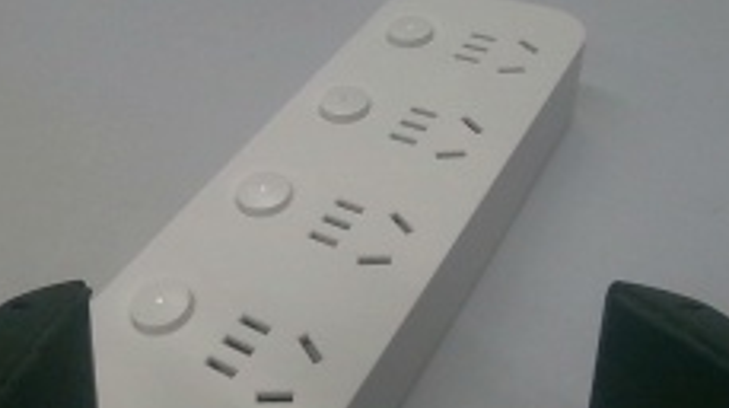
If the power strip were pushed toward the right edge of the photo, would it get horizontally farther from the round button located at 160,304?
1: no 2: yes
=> 2
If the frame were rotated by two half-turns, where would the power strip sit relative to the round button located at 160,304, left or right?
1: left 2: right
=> 2
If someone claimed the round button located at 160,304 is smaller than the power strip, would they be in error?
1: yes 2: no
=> 2
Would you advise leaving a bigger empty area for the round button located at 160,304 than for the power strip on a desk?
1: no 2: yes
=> 1
